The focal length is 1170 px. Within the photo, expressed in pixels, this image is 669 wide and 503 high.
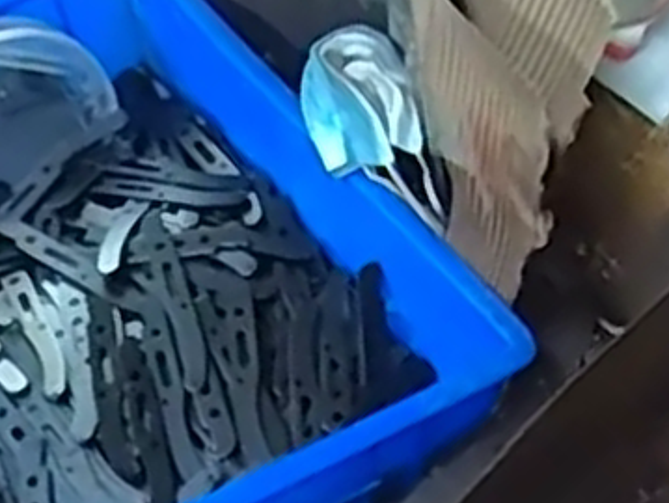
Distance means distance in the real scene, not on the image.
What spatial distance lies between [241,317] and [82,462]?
0.406 ft

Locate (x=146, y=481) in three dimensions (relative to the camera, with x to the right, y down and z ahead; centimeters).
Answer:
(-10.1, 12.3, 62.5)

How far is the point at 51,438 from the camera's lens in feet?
2.079

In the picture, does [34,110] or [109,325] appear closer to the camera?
[109,325]

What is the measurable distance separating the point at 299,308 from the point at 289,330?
1.6 centimetres

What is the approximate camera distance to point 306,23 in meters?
0.698

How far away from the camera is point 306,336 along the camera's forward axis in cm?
67.8

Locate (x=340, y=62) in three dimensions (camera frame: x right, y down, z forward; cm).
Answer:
(0.3, -10.4, 64.7)

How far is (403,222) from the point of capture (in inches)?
25.98

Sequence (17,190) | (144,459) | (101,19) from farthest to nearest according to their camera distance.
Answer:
1. (101,19)
2. (17,190)
3. (144,459)

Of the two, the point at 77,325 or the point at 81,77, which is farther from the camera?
the point at 81,77

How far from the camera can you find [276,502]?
0.543m

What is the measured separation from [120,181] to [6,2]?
0.440 feet

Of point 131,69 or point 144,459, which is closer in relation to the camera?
point 144,459

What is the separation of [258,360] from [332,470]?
0.430 feet

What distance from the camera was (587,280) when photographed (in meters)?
0.650

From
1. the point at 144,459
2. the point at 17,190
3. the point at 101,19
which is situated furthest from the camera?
the point at 101,19

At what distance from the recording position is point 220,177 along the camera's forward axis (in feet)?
2.447

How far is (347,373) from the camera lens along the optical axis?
26.32 inches

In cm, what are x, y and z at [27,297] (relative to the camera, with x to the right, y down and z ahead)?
(-18.2, 2.7, 70.0)

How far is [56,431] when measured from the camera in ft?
2.088

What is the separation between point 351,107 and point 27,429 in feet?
0.817

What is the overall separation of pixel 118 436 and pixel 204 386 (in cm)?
5.6
